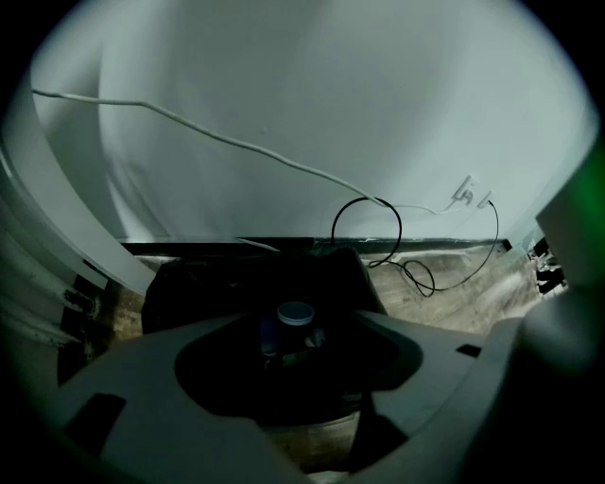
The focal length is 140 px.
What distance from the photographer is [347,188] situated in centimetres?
30.9

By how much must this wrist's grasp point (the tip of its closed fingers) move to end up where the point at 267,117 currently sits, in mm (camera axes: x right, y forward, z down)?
(-63, 68, -248)

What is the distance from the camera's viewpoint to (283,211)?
0.351 meters

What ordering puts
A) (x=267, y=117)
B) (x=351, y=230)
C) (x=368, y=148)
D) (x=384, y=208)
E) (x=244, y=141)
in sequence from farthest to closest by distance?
(x=351, y=230) → (x=384, y=208) → (x=368, y=148) → (x=244, y=141) → (x=267, y=117)

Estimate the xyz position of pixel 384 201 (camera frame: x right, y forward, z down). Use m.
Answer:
(0.170, 0.267, -0.084)

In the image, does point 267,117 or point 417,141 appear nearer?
point 267,117

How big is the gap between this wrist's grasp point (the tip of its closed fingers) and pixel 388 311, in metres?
0.495

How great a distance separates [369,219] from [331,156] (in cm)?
23.6

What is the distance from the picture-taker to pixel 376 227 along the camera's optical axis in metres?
0.436

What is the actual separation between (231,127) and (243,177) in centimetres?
9.8

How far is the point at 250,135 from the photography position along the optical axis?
19.7 cm

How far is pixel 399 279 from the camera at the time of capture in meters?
0.523

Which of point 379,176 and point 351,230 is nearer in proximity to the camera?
point 379,176

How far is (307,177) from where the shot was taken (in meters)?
0.278

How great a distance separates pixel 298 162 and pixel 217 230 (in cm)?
29.2

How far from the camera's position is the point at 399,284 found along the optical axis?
0.511 m

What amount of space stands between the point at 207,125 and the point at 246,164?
0.098m

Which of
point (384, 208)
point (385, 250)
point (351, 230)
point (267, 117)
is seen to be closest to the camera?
point (267, 117)

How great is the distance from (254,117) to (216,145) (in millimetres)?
83

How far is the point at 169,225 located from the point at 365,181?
0.540 m

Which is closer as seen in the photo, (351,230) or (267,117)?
(267,117)

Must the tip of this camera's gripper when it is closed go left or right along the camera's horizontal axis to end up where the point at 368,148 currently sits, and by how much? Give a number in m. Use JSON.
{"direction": "right", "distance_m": 0.118}

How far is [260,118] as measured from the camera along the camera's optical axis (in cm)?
17.8

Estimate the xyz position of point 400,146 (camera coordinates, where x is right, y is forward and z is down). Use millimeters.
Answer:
(198, 225, -193)

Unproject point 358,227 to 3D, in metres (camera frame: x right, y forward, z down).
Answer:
(0.176, 0.429, -0.046)

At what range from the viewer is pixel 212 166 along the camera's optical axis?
0.229 m

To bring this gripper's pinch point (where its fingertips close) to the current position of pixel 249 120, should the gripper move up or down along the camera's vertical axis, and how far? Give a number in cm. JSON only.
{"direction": "up", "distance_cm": 24.5}
